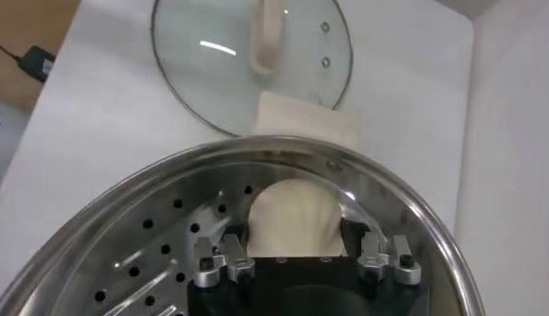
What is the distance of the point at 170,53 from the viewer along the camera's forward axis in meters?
0.410

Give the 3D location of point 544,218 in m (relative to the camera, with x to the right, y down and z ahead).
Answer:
(0.353, 0.079, 0.384)

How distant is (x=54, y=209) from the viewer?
34.7 centimetres

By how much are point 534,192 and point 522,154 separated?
59 millimetres

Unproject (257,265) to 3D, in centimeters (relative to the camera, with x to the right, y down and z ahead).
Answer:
(-0.9, 5.8, 16.3)

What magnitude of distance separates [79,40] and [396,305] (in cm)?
45.1

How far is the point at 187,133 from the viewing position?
1.302 ft

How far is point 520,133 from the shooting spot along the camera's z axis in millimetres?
441

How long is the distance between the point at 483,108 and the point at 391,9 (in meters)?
0.232

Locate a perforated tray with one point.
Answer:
(140, 250)

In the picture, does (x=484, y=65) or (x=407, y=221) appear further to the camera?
(x=484, y=65)

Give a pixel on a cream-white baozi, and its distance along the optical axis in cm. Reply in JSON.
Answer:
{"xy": [294, 219], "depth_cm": 23.2}

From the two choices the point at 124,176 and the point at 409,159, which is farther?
the point at 409,159

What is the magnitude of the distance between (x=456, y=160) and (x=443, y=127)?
0.189ft

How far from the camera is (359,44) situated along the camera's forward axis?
1.571ft

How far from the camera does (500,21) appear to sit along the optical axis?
0.526 meters

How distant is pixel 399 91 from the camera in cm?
48.6

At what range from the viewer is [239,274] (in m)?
0.150

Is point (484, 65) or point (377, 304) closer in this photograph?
point (377, 304)
